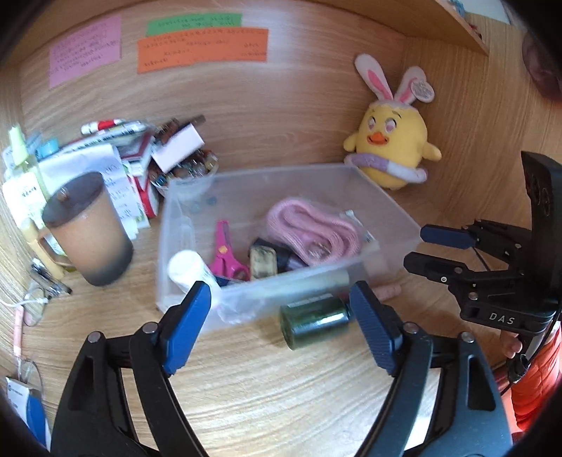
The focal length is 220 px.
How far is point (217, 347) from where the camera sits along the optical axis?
171mm

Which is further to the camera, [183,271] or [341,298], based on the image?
[341,298]

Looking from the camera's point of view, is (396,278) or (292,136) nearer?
(396,278)

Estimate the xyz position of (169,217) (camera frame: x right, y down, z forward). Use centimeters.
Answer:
(-10.4, -0.9, 18.2)

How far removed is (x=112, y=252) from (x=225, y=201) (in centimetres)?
15.6

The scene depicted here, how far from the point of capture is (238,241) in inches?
10.53

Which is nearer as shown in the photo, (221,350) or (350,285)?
(221,350)

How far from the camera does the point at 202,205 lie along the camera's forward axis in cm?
26.3

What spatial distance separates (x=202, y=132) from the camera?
12.65 inches

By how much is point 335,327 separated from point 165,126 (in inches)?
13.14

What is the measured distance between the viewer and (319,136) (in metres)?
0.41

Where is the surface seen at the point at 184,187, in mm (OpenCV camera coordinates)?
(-113, -47, 235)

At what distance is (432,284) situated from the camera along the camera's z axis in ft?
0.77

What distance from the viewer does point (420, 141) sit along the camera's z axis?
0.31m

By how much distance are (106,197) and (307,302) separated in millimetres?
227

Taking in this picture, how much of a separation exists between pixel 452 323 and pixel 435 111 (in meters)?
0.39

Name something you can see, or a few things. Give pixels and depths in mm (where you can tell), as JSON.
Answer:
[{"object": "brown lidded mug", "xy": [88, 229]}, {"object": "pink rope", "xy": [309, 229]}, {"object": "clear plastic bin", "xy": [383, 202]}, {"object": "dark green bottle", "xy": [316, 318], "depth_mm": 164}, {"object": "white bottle", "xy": [186, 267], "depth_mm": 148}]

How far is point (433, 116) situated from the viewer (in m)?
0.32
